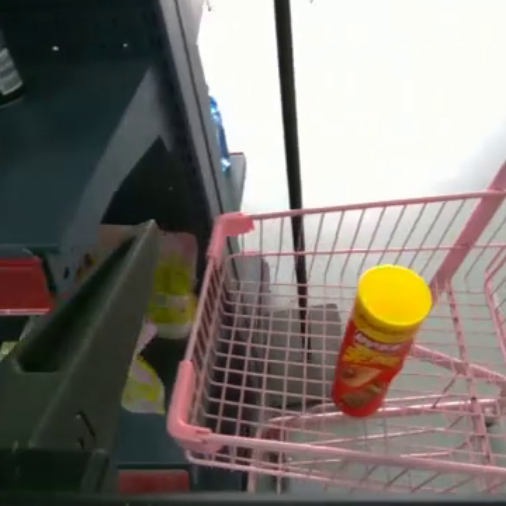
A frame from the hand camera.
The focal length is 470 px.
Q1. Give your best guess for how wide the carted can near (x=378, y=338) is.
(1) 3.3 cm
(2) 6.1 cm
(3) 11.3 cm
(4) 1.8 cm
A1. (2) 6.1 cm

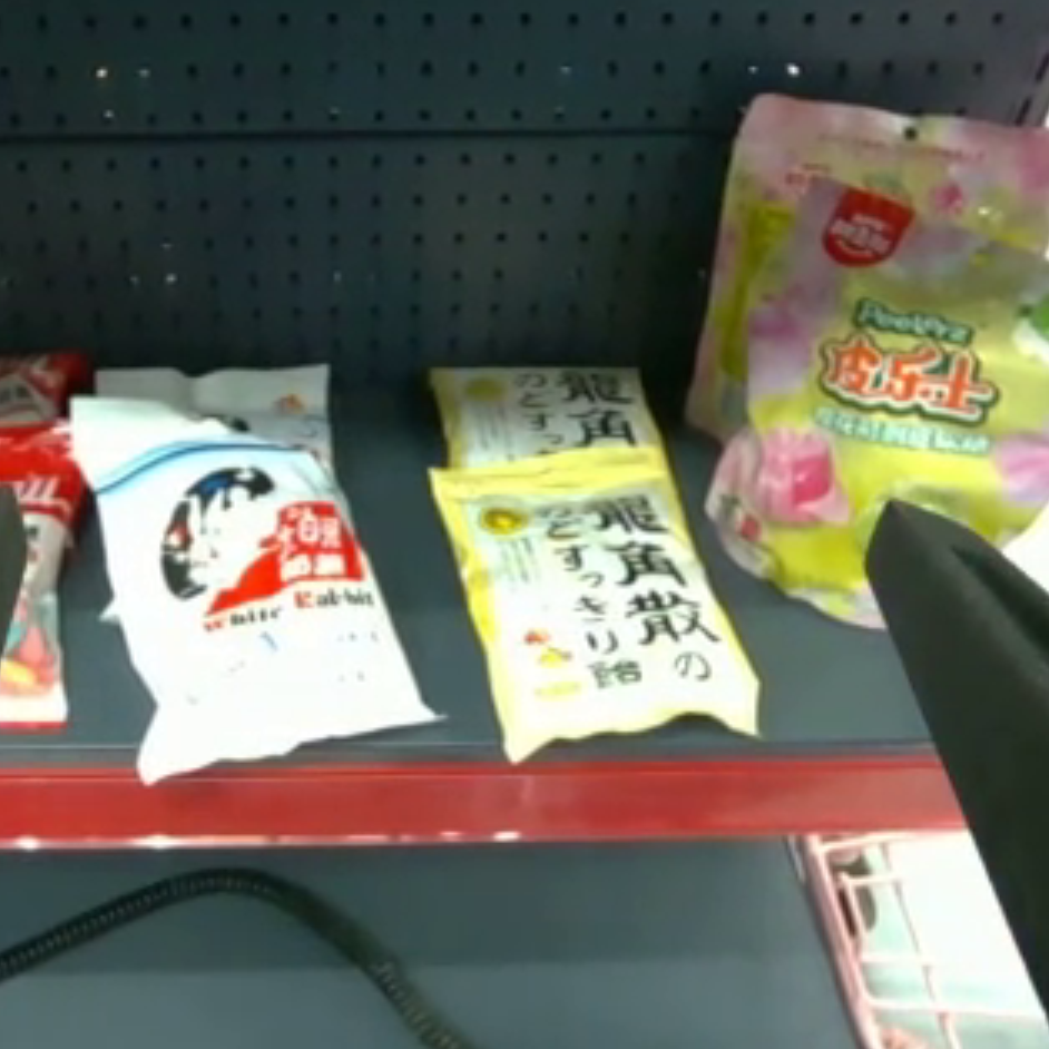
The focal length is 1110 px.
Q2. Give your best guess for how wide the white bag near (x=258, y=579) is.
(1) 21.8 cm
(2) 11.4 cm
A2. (2) 11.4 cm

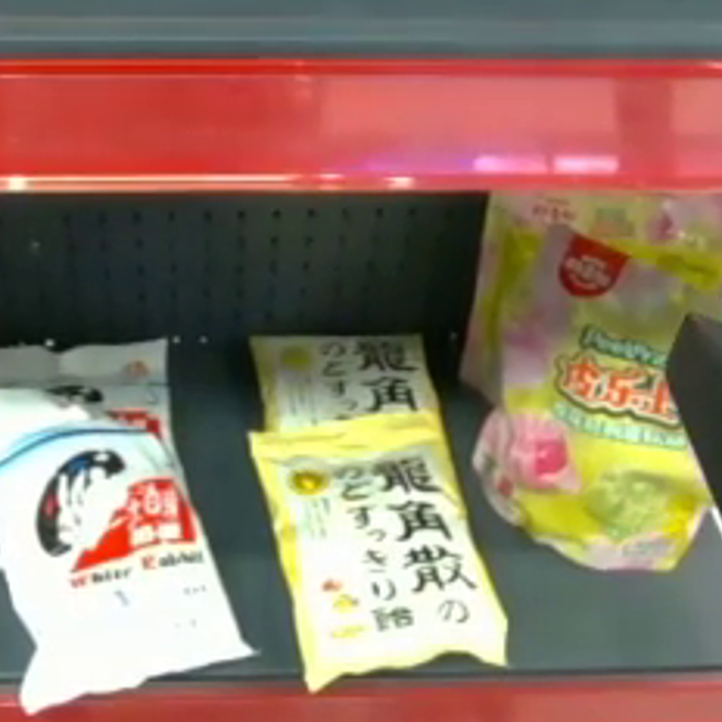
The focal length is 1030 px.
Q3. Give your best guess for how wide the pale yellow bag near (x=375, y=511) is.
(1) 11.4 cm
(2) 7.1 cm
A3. (1) 11.4 cm

